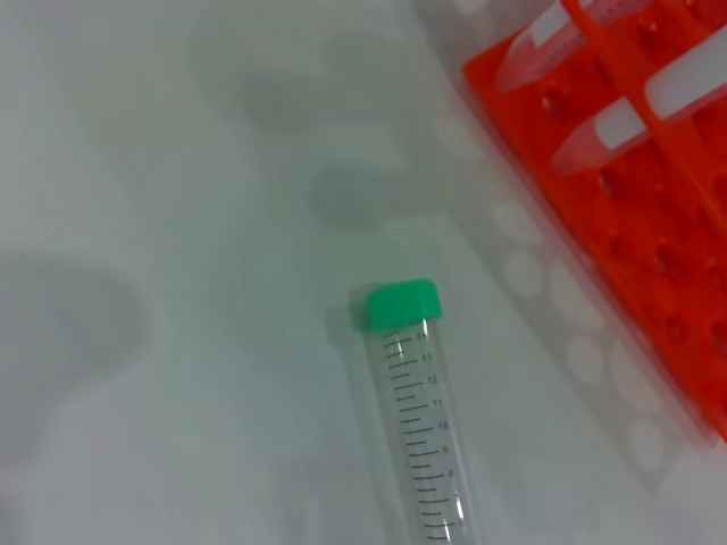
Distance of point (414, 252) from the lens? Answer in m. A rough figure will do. That's 0.22m.
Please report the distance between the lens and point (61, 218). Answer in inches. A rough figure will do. Roughly 7in from the viewpoint.
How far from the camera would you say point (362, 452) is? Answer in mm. About 189mm from the camera.
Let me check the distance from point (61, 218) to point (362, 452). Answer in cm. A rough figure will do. Somewhere around 10cm.
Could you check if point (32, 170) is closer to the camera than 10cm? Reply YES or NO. NO
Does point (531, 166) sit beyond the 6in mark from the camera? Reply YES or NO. YES
